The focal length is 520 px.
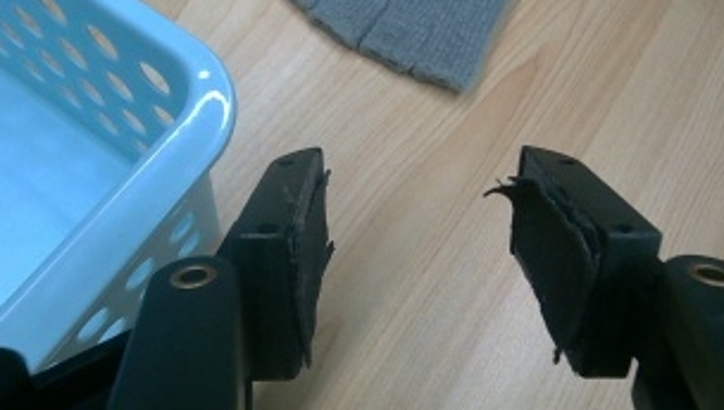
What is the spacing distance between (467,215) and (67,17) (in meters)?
0.14

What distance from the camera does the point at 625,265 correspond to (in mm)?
75

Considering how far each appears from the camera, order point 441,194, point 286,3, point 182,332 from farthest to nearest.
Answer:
point 286,3 > point 441,194 > point 182,332

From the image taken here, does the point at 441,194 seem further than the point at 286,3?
No

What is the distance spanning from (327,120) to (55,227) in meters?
0.10

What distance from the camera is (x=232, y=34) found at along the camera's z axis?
206mm

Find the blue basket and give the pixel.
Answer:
[177, 94]

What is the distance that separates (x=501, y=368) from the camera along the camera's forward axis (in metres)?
0.17

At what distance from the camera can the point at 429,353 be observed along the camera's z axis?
0.17 metres

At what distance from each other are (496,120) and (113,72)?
0.461ft

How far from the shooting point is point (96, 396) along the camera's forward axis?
0.07 metres

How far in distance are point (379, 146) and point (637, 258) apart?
12.8 cm

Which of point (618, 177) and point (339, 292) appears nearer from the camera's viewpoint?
point (339, 292)

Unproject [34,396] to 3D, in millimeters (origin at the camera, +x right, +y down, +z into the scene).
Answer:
(-39, 23, 63)

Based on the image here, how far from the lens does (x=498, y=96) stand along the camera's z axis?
0.21 meters

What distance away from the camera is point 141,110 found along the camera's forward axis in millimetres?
134

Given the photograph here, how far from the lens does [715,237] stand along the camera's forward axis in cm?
20.0

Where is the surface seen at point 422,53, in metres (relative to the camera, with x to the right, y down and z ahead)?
(0.025, -0.061, 0.207)
